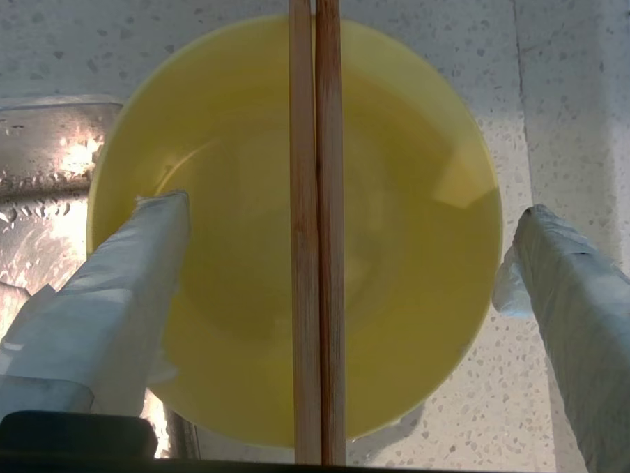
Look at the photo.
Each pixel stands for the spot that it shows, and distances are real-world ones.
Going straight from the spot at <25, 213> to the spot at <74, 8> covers 9 inches.
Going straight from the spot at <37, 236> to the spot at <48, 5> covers 9 inches.
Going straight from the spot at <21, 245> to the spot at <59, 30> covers 9 inches.
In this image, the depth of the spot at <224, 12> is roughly 8 inches.
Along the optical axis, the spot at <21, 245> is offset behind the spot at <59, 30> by 7 inches.
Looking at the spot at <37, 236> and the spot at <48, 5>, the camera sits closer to the spot at <48, 5>.
